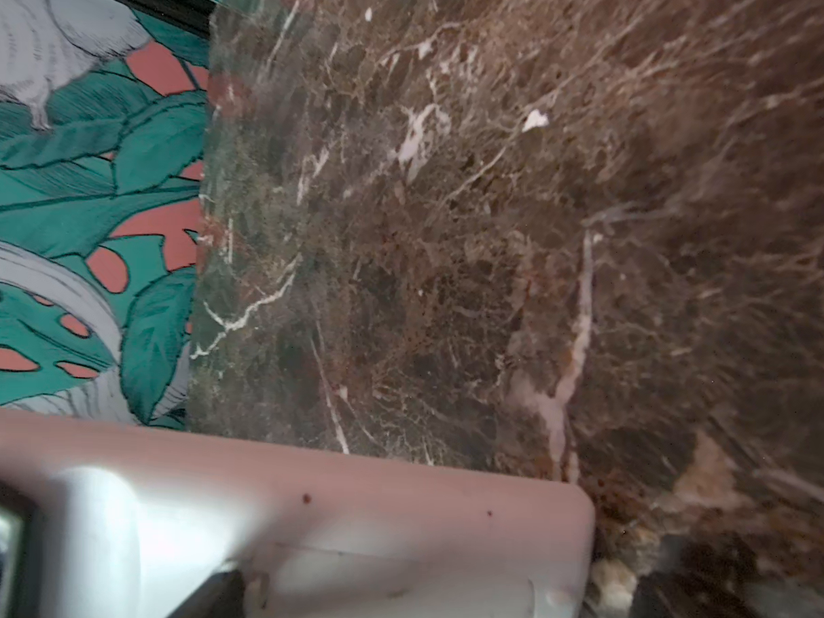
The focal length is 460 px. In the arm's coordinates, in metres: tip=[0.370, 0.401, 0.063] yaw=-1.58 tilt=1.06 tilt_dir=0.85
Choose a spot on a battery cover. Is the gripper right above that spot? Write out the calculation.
Battery cover: pixel (395, 608)
Spot straight below the gripper: (449, 589)
Offset right in the picture ≈ -0.009 m
Offset up in the picture ≈ -0.005 m
Picture right, in the arm's axes = (cos(yaw), sin(yaw)) = (cos(-1.58), sin(-1.58)) = (-0.009, -1.000)
Picture up, in the arm's axes = (-sin(yaw), cos(yaw)) = (1.000, -0.009)
Move = offset right × picture right + offset up × picture up = -0.009 × (-0.009, -1.000) + (-0.005) × (1.000, -0.009) = (-0.005, 0.009) m
Goal = tip + move = (0.370, 0.401) + (-0.005, 0.009) = (0.365, 0.410) m
Distance to move = √((-0.005)² + 0.009²) = 0.010 m
Lined up (within 0.02 m)? 0.010 < 0.02, so yes
